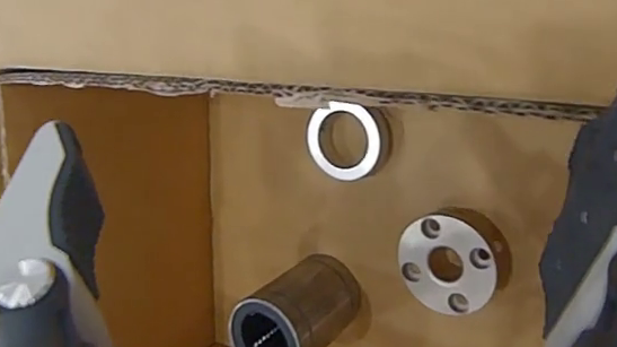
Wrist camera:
Question: Any idea how wide the round flange at pixel column 454, row 260 is in millimetres?
Answer: 61

Question: Along the viewing direction, how far away is the round flange at pixel column 454, row 260 in millimetres?
Answer: 305

